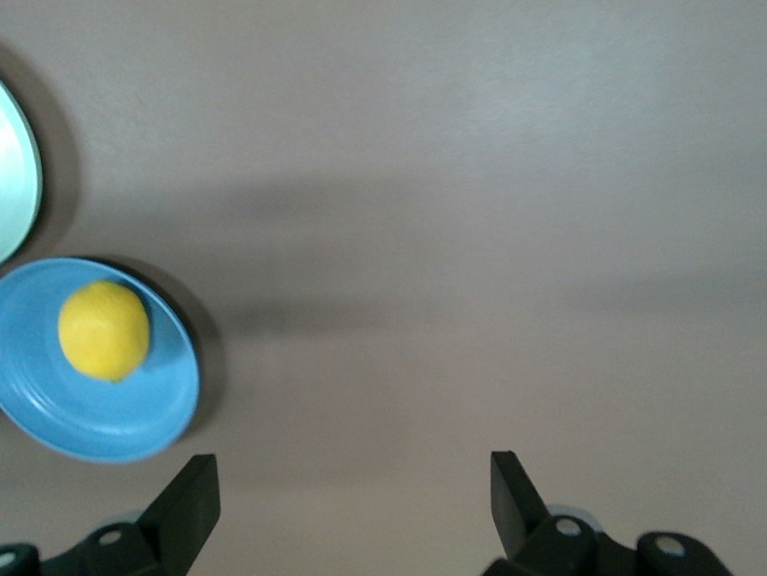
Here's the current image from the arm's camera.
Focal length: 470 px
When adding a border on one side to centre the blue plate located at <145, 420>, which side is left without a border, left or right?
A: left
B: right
B: right
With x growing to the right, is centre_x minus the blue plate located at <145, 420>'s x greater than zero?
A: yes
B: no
A: yes
